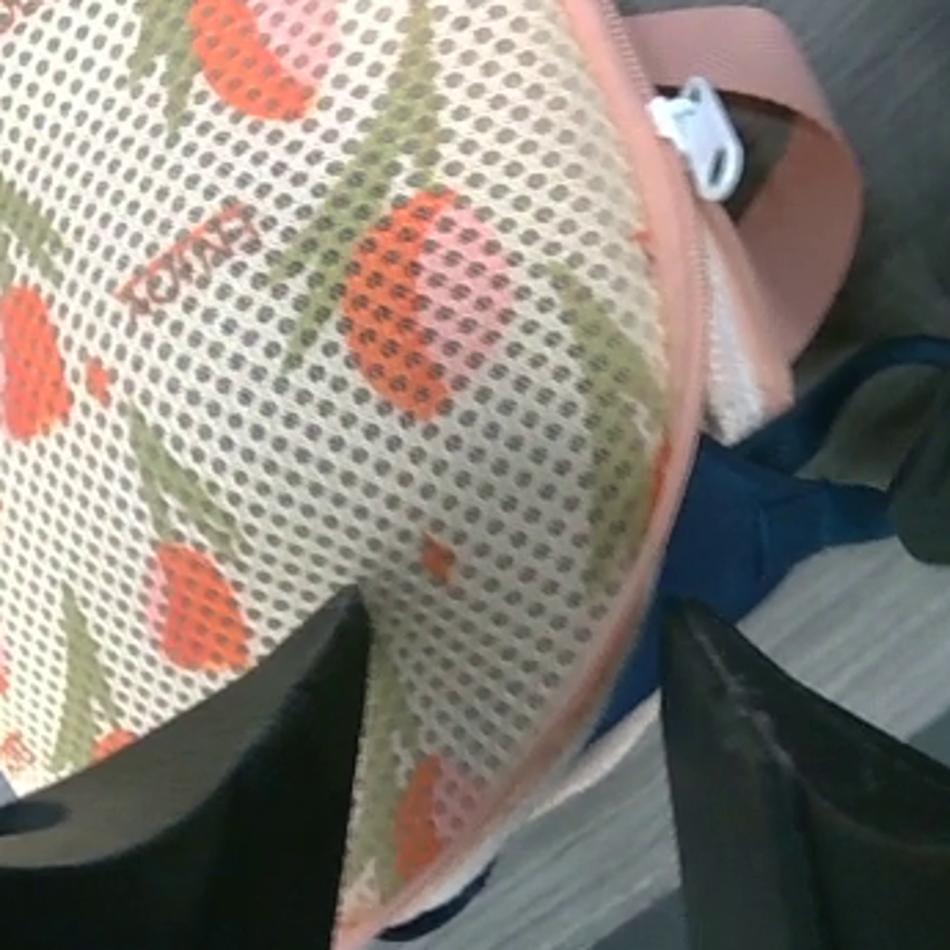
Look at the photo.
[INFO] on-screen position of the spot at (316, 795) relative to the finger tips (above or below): below
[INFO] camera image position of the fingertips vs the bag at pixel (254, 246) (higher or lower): lower
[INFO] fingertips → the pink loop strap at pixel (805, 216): 8 cm
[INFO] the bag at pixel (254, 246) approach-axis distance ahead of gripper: 4 cm
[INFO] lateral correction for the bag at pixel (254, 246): left
